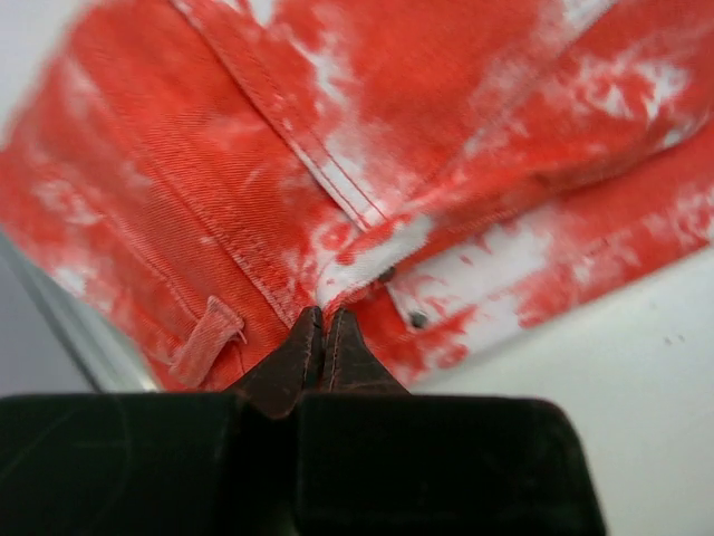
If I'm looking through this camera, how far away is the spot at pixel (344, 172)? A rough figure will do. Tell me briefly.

Looks like 16cm.

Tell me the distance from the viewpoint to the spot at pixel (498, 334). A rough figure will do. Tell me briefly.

I'd say 17cm.

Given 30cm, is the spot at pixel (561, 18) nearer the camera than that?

yes

